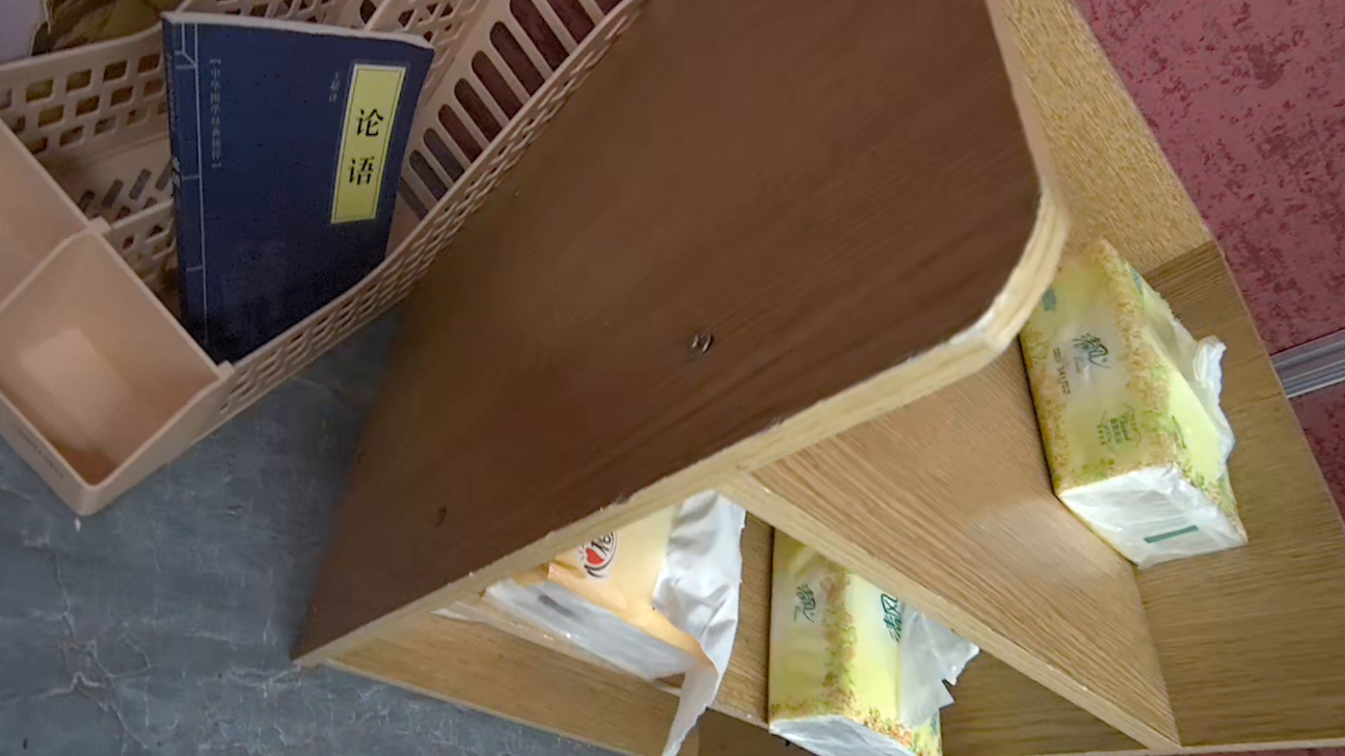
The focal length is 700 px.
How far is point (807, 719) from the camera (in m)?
0.351
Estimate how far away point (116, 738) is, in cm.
34.0
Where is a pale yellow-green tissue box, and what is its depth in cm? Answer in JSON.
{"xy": [1122, 378], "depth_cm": 31.2}
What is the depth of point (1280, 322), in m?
0.697
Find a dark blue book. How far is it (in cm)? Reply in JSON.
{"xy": [291, 97], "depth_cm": 34.8}
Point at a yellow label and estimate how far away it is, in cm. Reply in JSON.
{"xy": [374, 80], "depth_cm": 37.2}
